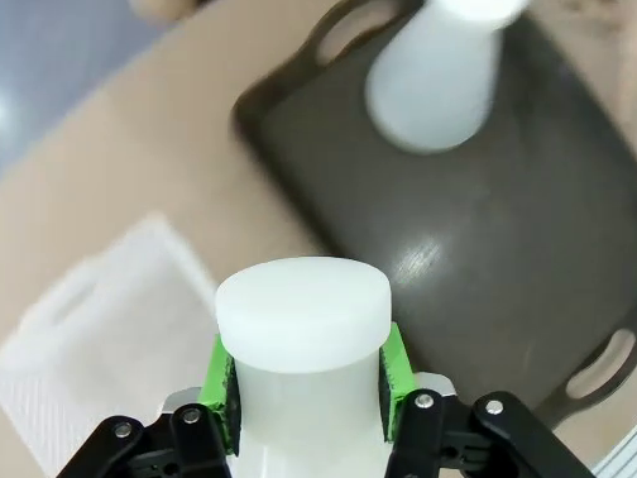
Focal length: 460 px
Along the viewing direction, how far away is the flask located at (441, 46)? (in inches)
9.8 inches

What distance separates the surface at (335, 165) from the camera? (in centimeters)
37.2 centimeters

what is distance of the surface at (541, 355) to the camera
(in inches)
14.3 inches

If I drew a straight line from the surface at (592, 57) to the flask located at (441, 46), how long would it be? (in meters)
0.259 meters

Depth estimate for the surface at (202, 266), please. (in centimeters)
37.2 centimeters

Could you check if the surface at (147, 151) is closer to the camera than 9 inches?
no

